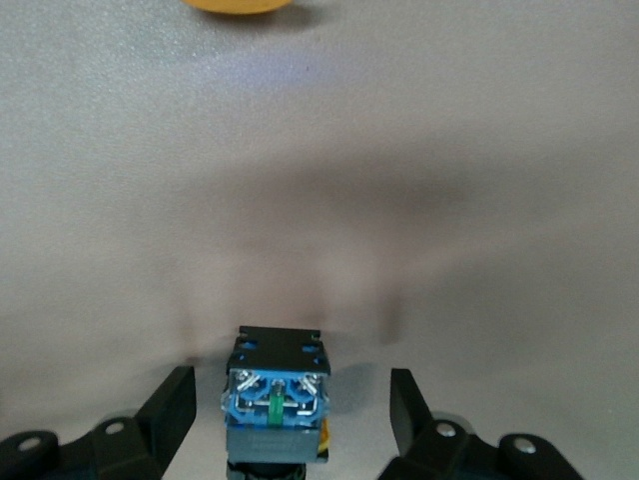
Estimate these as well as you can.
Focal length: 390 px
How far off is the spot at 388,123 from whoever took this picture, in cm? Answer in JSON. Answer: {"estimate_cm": 13.2}
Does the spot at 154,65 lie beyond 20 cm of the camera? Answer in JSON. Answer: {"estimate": false}
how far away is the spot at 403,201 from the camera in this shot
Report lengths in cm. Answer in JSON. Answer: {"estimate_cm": 14.0}
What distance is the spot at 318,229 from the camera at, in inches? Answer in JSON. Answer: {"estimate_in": 5.5}
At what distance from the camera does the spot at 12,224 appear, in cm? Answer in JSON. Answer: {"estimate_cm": 13.2}
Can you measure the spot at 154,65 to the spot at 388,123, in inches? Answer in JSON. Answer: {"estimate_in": 3.1}
